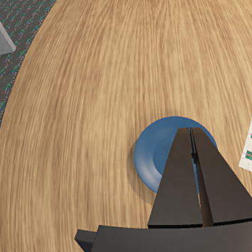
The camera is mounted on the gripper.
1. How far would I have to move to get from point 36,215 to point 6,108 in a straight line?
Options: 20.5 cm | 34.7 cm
34.7 cm
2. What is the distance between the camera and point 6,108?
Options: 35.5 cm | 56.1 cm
56.1 cm
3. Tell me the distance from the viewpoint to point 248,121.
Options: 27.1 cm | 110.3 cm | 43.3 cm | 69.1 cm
43.3 cm
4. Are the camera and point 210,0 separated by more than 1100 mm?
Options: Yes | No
No
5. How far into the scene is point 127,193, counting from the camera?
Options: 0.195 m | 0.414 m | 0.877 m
0.414 m
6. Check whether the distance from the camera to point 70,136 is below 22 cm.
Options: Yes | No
No
